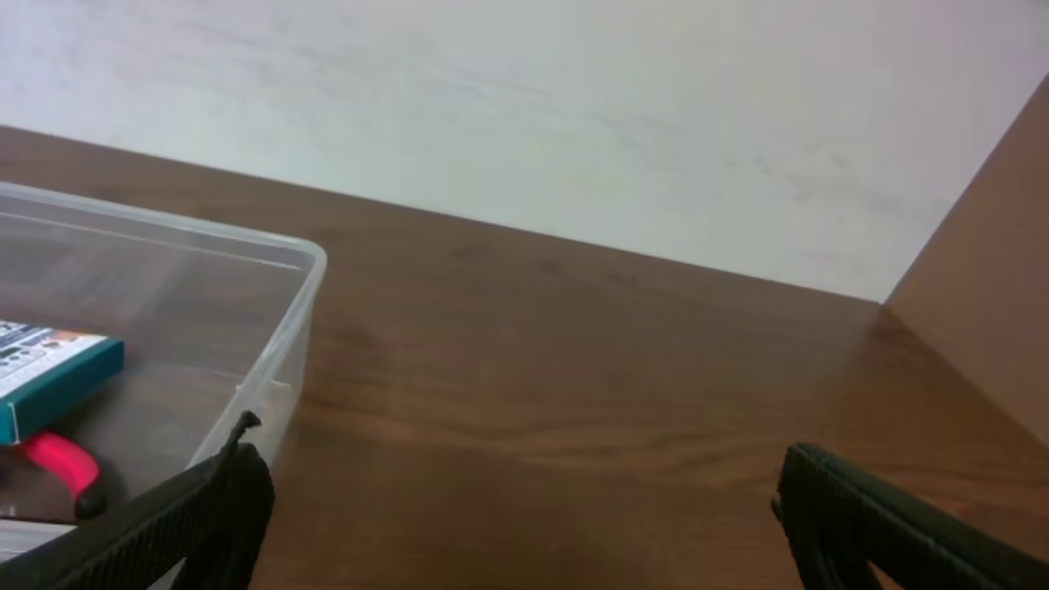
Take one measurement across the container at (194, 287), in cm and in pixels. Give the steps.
Real span ≈ 14.1 cm
Edge pixels: (111, 494), (165, 214)
Span in the image = √((165 - 111)² + (494 - 214)²) = 285 px
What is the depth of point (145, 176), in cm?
52.2
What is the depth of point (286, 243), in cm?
28.2
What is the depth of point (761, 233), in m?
0.634
